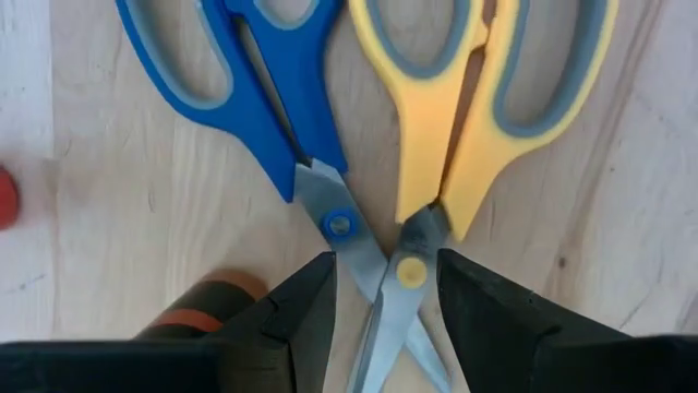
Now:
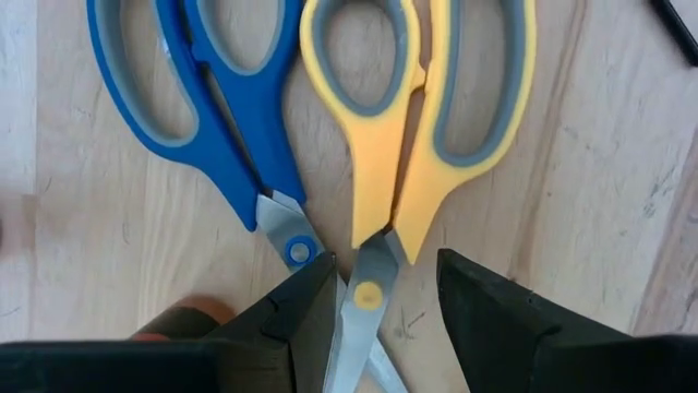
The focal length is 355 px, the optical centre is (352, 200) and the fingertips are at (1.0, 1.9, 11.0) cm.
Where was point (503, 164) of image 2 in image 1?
[566, 135]
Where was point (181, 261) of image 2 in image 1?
[211, 231]
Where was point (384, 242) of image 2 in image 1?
[429, 219]
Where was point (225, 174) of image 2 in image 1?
[260, 139]
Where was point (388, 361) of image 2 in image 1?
[427, 338]
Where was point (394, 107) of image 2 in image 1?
[450, 68]
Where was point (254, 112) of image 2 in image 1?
[293, 73]
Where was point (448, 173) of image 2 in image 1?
[506, 144]
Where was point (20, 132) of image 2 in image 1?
[34, 90]
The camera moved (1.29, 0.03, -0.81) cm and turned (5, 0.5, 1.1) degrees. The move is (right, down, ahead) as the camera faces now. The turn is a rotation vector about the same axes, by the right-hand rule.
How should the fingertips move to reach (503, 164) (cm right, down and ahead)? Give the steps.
In image 1: (566, 135)
Lens distortion: small
Corrected for the turn = (566, 135) rotated by (-5, -0.5, -1.1) degrees = (558, 163)
Parallax in x = 558 - 503 = 55 px
Pixels from centre = 558 - 352 = 206 px
Depth = (focal length × move right - pixels from centre × move ahead) / parallax = (355 × 1.29 - 206 × (-0.81)) / 55 = (457.95 - (-166.86)) / 55 = 624.81 / 55 = 11.4 cm
Right of the camera = (x - centre x) × depth / focal length = (503 - 352) × 11.4 / 355 = 4.8 cm
Down from the camera = (y - centre y) × depth / focal length = (164 - 200) × 11.4 / 355 = -1.2 cm
Offset = (right, down, depth) - fingertips = (4.8, -1.2, 11.4) - (1.0, 1.9, 11.0) = (3.8, -3.1, 0.4) cm
Would the fingertips close on that exact spot? no
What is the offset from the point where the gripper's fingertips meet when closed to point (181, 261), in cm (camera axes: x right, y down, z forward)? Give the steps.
In image 1: (211, 231)
Lens distortion: small
Corrected for the turn = (211, 231) rotated by (-5, -0.5, -1.1) degrees = (207, 265)
Parallax in x = 207 - 181 = 26 px
Pixels from centre = 207 - 352 = -145 px
Depth = (focal length × move right - pixels from centre × move ahead) / parallax = (355 × 1.29 - (-145) × (-0.81)) / 26 = (457.95 - 117.45) / 26 = 340.5 / 26 = 13.1 cm
Right of the camera = (x - centre x) × depth / focal length = (181 - 352) × 13.1 / 355 = -6.3 cm
Down from the camera = (y - centre y) × depth / focal length = (261 - 200) × 13.1 / 355 = 2.3 cm
Offset = (right, down, depth) - fingertips = (-6.3, 2.3, 13.1) - (1.0, 1.9, 11.0) = (-7.3, 0.4, 2.1) cm
Would the fingertips close on that exact spot? no
